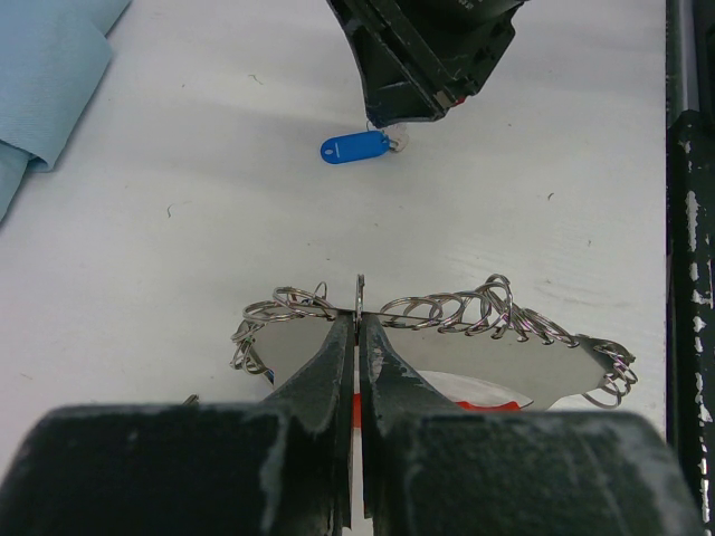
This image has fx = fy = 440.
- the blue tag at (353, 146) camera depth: 29.7 centimeters.
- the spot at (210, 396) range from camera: 22.5 centimeters.
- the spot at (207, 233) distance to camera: 27.4 centimeters.
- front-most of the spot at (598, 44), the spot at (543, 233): The spot at (543, 233).
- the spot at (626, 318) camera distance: 23.9 centimeters.
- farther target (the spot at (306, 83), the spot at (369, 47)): The spot at (306, 83).
